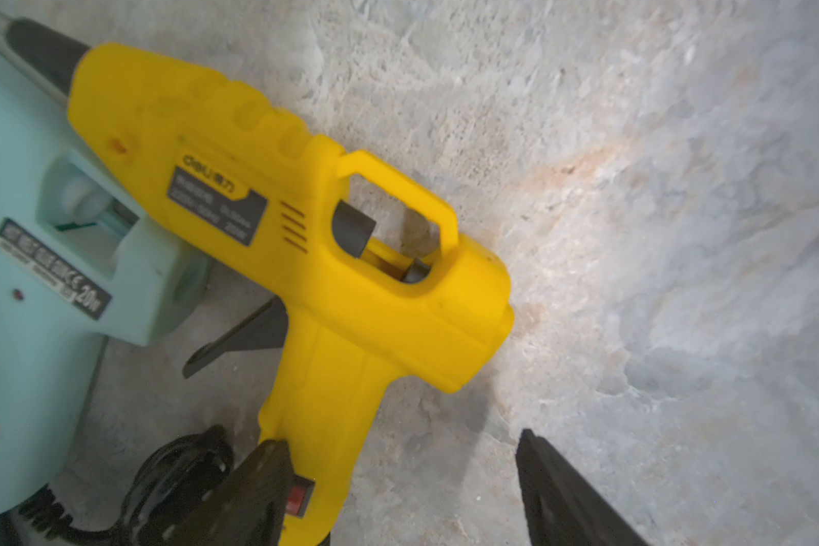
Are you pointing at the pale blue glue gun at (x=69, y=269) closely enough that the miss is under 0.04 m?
no

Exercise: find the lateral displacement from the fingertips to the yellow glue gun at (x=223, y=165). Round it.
left 0.03 m

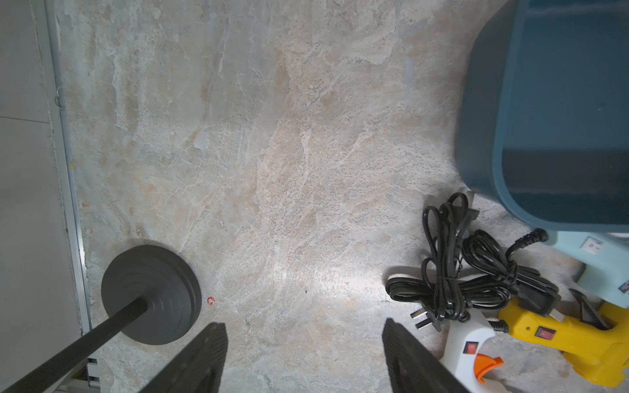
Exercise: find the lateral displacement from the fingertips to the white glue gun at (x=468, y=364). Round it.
right 0.16 m

